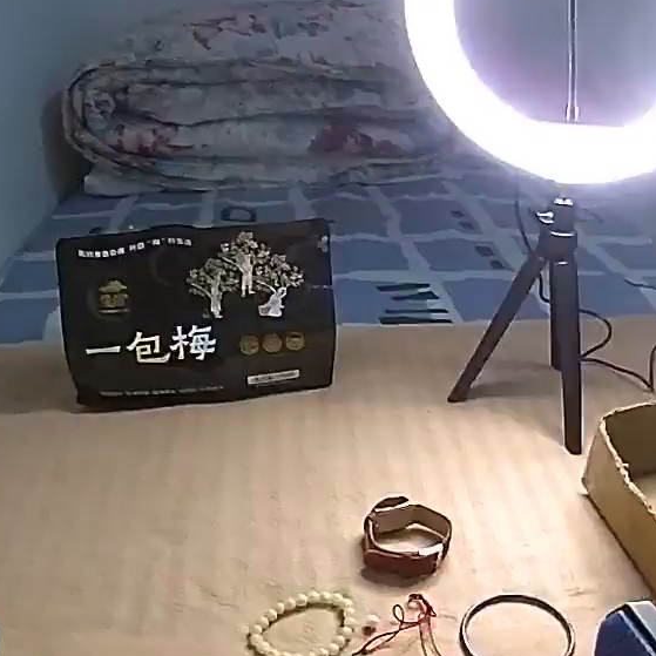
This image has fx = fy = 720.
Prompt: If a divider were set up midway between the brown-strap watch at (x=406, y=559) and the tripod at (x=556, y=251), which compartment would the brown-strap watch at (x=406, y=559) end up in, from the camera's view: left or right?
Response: Left

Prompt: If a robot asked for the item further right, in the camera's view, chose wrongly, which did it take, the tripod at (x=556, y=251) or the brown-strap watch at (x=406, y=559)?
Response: The brown-strap watch

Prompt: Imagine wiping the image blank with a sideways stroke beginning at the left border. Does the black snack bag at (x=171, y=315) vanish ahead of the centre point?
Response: Yes

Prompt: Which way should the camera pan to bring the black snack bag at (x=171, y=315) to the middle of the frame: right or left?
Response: Left

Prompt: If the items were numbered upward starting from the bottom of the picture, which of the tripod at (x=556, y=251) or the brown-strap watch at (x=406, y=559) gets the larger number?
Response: The tripod

